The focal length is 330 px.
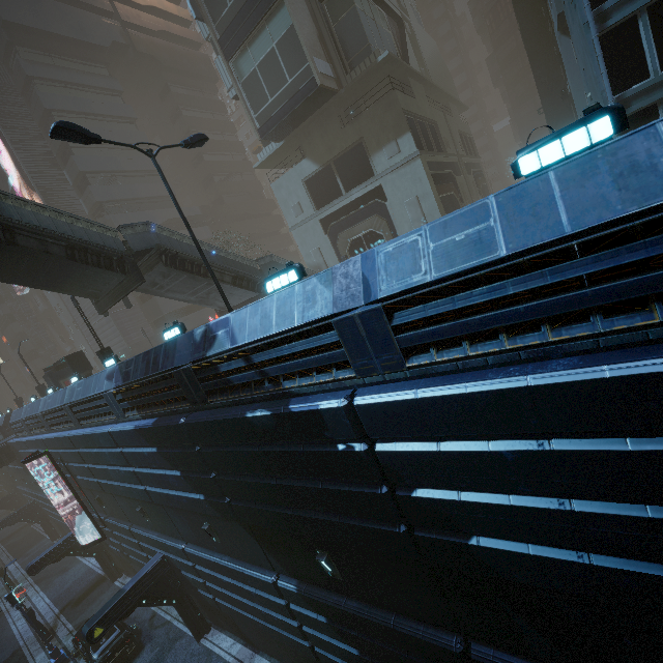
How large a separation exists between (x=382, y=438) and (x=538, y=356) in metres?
2.78

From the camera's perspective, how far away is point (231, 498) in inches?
390

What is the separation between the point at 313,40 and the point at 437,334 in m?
23.9

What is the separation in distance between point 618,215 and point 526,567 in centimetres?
512

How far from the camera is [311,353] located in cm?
661

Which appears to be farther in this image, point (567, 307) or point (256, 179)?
point (256, 179)

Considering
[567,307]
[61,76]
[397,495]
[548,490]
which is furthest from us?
[61,76]

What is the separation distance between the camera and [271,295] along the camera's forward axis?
713 cm

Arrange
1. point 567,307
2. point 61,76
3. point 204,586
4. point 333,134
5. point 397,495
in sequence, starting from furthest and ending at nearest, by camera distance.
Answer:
point 61,76
point 333,134
point 204,586
point 397,495
point 567,307

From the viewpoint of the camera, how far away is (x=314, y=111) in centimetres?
2295

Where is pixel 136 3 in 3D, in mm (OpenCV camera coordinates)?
(-23986, -40273, 40719)

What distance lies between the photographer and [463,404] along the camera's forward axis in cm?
459

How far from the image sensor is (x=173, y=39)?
44.9m

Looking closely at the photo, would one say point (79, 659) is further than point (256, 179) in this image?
No

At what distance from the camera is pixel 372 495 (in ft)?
20.8

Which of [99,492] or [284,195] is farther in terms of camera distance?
[284,195]

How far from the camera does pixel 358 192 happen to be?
24.2 meters

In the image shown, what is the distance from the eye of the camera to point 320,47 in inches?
826

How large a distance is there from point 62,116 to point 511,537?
4617 centimetres

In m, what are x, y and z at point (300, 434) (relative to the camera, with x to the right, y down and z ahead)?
(-0.62, 2.10, 6.76)

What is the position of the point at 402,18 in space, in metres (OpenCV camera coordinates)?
(5.67, -25.02, 26.47)

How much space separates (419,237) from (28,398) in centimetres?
9233

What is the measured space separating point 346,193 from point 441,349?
2232 centimetres
